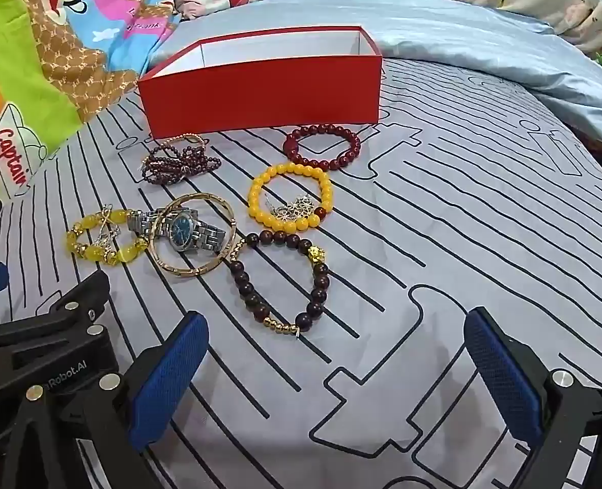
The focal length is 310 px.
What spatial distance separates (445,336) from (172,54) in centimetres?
60.2

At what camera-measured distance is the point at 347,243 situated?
0.584 feet

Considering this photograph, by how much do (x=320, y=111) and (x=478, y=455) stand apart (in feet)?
0.888

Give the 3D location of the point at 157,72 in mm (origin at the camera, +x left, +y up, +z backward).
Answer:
(158, 177, -273)

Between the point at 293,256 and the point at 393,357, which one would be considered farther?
the point at 293,256

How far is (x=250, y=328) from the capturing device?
14.8cm

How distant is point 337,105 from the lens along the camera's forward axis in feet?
0.834

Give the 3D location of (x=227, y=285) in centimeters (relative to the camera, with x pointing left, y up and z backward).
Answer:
(4.0, -2.2, -16.6)

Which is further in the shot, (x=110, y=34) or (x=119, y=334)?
(x=110, y=34)

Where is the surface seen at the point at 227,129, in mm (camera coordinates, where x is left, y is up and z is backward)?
(71, 107, -279)

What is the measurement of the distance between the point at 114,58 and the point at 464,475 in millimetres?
733

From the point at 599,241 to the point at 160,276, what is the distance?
29.6 centimetres

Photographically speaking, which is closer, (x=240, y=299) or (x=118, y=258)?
(x=240, y=299)

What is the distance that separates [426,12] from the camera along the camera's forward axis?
0.675 meters

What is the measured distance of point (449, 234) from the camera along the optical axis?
17.3cm

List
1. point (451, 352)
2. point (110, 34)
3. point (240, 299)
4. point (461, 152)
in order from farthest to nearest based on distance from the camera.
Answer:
point (110, 34) → point (461, 152) → point (240, 299) → point (451, 352)

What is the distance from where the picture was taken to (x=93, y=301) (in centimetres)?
12.8

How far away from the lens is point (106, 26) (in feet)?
1.518

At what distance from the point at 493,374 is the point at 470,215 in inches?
5.00

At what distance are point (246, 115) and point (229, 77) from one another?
4.0 cm

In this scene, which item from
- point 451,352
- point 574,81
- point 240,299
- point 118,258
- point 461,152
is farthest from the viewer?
point 574,81

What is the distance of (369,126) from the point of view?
0.265 m

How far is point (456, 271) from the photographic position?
156 millimetres
